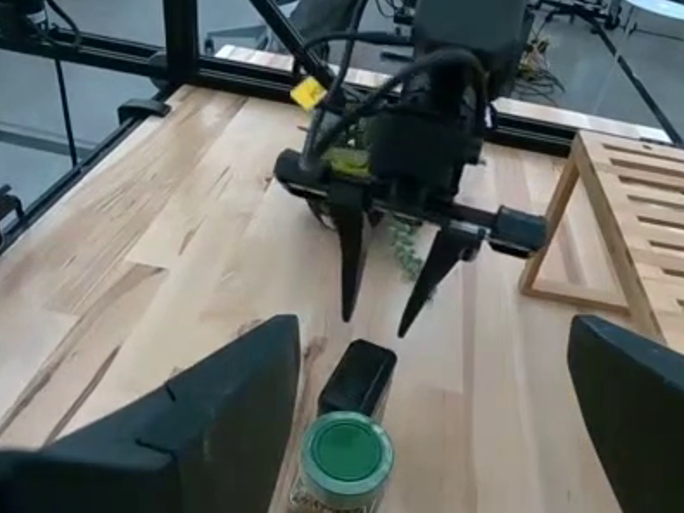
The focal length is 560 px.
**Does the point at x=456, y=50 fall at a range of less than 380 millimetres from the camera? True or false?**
True

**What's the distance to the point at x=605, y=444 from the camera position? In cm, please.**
9.0 centimetres

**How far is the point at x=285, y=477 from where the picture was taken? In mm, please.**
361 millimetres

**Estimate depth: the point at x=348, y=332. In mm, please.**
466 millimetres

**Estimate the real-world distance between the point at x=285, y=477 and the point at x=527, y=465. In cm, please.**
16.6 centimetres

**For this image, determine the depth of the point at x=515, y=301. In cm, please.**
51.8 centimetres

